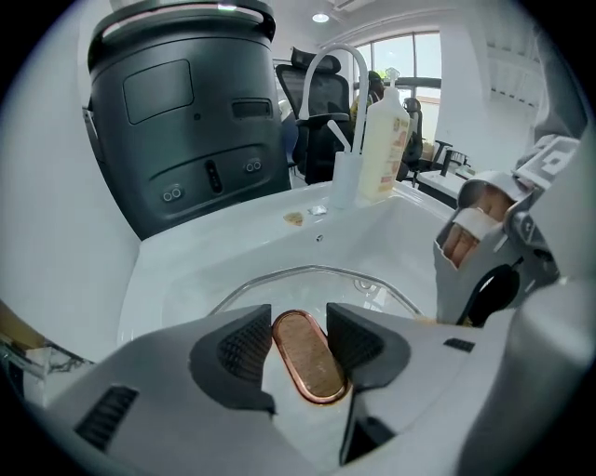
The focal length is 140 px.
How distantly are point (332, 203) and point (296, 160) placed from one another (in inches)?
22.78

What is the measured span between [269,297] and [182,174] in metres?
0.351

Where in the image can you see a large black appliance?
[186, 112]

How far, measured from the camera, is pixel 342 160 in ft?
0.796

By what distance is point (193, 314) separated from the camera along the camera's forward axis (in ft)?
0.574

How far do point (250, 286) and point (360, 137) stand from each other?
340mm

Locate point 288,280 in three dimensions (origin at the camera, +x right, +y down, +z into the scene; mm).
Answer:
(-22, 88, 262)

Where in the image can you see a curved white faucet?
(362, 87)

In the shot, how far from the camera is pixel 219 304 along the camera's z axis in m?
0.193

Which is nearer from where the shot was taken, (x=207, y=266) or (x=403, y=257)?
(x=207, y=266)

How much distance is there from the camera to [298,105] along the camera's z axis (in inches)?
22.67

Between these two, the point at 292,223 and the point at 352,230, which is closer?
the point at 292,223

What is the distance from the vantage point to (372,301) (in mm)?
292

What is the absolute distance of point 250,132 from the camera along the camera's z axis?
32.5 centimetres

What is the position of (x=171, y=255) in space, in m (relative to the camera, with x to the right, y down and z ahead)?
(-0.229, 0.037, 0.200)

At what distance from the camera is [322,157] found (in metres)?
0.606

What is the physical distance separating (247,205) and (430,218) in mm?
448

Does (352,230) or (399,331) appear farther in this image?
(352,230)

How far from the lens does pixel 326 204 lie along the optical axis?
12.02 inches

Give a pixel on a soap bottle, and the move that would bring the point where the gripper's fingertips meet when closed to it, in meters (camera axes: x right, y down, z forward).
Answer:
(385, 143), offset (0.178, -0.252, 0.136)
